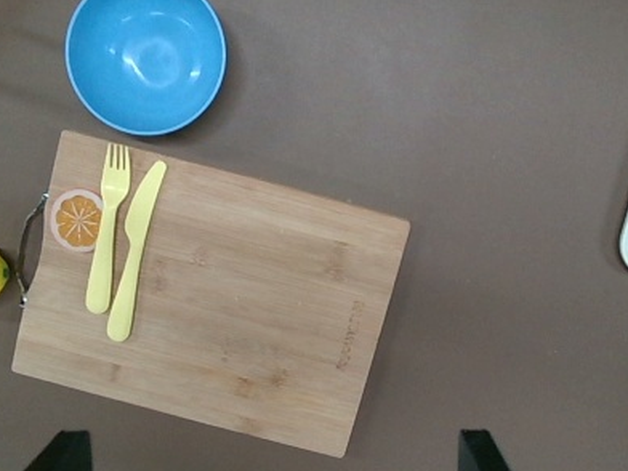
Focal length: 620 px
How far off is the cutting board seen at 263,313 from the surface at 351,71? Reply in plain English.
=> Roughly 23.8 cm.
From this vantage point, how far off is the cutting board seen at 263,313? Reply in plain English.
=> Looks like 58.3 cm.
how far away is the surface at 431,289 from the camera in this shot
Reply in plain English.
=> 59.2 cm, roughly.
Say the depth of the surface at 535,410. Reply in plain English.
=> 60.8 cm from the camera.
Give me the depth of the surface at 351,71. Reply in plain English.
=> The surface at 351,71 sits about 56.4 cm away.
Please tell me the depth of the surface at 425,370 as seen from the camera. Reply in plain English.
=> I'd say 60.4 cm.
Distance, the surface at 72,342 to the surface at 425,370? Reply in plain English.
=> Roughly 33.7 cm.
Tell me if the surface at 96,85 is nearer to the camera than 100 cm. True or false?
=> True
